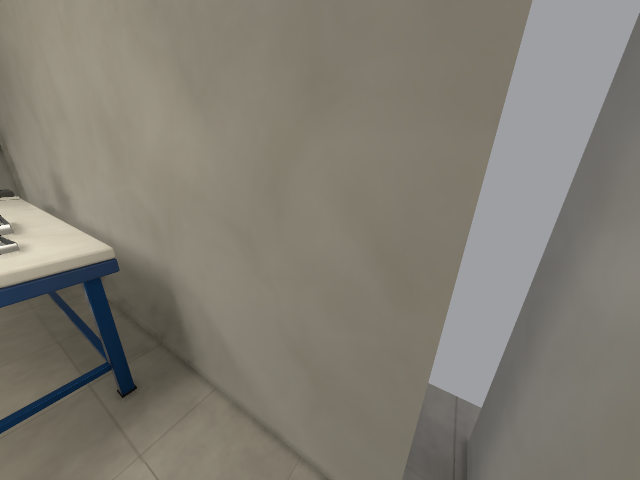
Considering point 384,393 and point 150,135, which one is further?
point 150,135

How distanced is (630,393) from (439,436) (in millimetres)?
1088

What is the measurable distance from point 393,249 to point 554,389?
492 mm

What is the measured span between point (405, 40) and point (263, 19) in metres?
0.373

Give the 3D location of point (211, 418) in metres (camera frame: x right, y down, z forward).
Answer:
(-0.555, 0.913, 1.165)

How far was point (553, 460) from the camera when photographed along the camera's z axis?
0.476 meters

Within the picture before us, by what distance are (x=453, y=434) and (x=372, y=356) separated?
0.942m

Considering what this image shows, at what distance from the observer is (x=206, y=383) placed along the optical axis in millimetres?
1341

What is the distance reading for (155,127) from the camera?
938mm

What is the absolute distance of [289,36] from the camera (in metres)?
0.543

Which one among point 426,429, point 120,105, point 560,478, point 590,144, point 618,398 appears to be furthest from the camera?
point 426,429

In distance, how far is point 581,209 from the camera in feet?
1.968

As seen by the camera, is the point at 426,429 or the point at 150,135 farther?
the point at 426,429

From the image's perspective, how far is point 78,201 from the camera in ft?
5.730

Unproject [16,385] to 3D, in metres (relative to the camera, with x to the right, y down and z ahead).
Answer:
(-1.712, 0.821, 1.284)

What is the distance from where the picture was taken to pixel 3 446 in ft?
3.352

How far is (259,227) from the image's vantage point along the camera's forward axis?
77.3 cm

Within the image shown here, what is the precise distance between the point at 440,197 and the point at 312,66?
420 millimetres

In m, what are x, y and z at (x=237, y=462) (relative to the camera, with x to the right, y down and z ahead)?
(-0.363, 0.979, 1.002)

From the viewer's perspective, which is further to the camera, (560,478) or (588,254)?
(588,254)

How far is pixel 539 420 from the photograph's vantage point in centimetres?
55.9

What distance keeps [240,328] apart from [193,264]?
376 mm

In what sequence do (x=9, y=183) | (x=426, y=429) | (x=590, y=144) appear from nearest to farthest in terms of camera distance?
(x=590, y=144) → (x=426, y=429) → (x=9, y=183)
